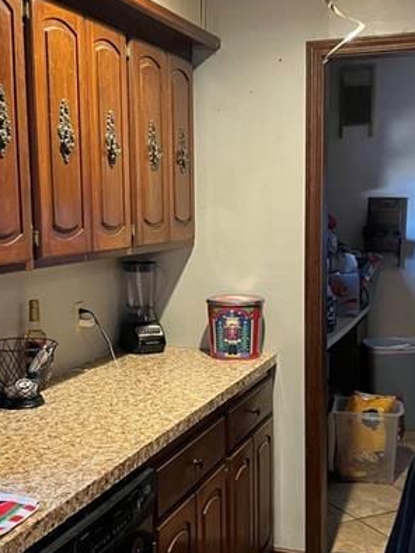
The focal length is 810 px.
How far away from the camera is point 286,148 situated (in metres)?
3.19

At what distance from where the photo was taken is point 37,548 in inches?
60.8

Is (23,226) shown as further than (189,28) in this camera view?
No

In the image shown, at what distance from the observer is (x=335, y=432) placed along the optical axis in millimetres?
4385

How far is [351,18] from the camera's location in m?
3.03

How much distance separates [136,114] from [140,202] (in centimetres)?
30

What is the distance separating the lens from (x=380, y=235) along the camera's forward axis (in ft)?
17.9

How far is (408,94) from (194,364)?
3.08 meters

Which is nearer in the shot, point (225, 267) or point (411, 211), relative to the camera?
point (225, 267)

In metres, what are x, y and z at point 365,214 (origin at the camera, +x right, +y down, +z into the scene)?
(1.05, -0.42, 5.53)

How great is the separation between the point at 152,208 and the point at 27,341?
699mm

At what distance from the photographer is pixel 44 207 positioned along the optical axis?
2158mm

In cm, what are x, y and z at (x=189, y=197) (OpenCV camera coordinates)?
(-7, -32, 326)

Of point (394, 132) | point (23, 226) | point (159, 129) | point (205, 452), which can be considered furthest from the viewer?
point (394, 132)

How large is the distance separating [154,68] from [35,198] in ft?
3.15

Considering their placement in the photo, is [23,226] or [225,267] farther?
[225,267]

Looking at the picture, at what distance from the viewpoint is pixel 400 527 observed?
1743 mm

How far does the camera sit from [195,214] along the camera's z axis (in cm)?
332

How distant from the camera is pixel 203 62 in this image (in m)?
3.27

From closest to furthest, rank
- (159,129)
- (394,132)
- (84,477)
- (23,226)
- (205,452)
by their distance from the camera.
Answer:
1. (84,477)
2. (23,226)
3. (205,452)
4. (159,129)
5. (394,132)

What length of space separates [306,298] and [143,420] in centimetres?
118

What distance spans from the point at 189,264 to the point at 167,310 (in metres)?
0.22

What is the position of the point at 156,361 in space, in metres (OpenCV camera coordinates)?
(-0.20, 0.32, 3.06)
